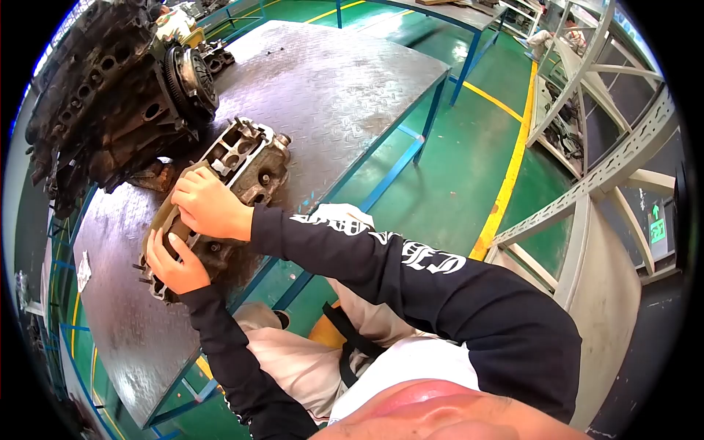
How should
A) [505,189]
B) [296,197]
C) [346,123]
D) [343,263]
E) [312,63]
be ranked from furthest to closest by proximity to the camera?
[505,189] → [312,63] → [346,123] → [296,197] → [343,263]

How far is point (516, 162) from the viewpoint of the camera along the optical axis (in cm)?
123.2

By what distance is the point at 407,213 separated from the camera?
46.17 inches

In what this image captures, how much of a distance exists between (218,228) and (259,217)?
0.210 ft

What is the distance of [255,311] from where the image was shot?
601mm

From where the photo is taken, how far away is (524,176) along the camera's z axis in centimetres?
118.6

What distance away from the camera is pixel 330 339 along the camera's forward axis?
0.595 meters

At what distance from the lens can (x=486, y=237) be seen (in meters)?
1.069

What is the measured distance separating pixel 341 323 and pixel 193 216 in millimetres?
459

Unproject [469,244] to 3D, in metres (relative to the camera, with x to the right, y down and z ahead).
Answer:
(0.661, 0.142, 1.088)

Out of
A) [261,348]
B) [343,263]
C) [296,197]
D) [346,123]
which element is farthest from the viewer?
[346,123]

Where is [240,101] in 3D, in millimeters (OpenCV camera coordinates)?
(-358, -387, 615)

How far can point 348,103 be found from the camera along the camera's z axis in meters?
0.562

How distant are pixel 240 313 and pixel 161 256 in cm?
32.0

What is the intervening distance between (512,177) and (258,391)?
164.5 cm

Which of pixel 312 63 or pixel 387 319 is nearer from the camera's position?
pixel 387 319

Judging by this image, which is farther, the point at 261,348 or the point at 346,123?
the point at 346,123

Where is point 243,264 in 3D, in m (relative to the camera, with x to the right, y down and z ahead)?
(-0.221, 0.098, 0.437)

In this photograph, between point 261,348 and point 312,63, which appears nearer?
point 261,348

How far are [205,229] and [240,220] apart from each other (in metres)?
0.057

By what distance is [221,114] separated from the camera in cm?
60.8

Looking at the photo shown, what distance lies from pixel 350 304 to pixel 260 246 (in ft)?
0.692

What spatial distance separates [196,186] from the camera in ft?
0.882
